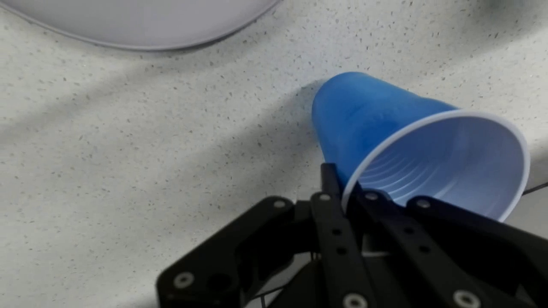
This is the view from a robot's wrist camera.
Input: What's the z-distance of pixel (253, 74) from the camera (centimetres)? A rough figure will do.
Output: 25
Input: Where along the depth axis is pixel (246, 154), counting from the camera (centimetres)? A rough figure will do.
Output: 29
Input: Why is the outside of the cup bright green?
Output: The outside of the cup is actually blue, not green.
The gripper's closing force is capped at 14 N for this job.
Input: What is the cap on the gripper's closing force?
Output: 14 N
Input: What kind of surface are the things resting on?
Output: They are on a pale countertop-like surface with small dark speckles.
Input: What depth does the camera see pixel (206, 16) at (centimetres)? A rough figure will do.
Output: 21
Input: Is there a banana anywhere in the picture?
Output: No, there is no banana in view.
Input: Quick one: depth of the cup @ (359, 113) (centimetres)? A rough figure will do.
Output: 16
